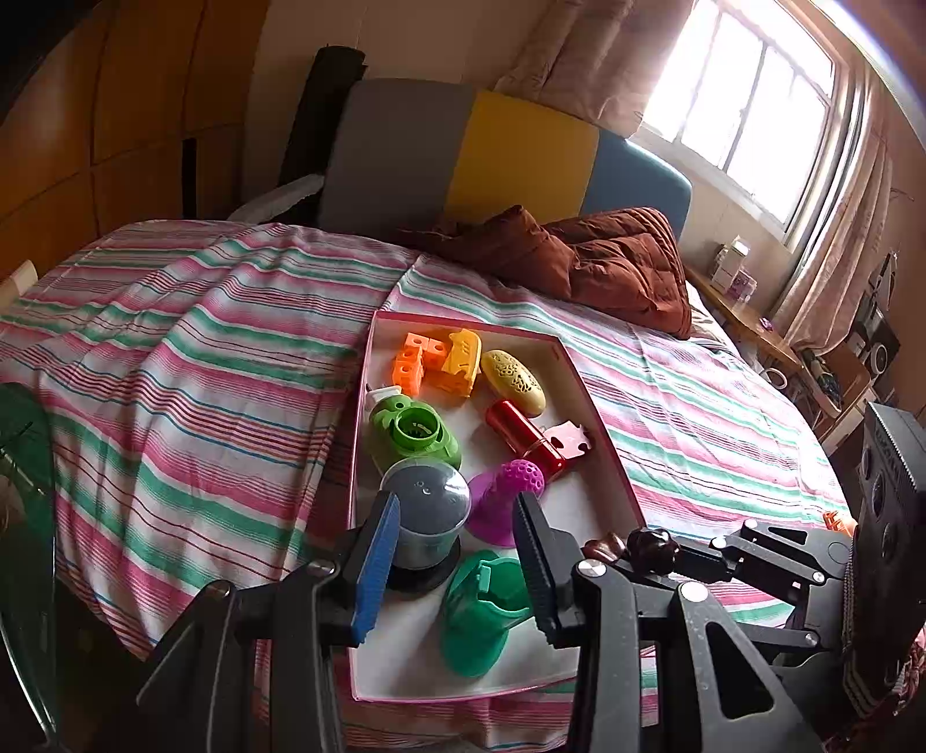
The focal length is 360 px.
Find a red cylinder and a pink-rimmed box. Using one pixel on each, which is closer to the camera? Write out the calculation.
Red cylinder: at (503, 416), depth: about 26.4 cm
Pink-rimmed box: at (400, 665), depth: about 14.7 cm
Depths: 14.7 < 26.4
Closer: pink-rimmed box
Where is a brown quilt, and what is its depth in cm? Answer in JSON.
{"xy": [615, 262], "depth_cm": 53.2}
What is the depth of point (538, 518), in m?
0.102
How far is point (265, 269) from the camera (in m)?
0.387
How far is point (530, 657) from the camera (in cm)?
16.2
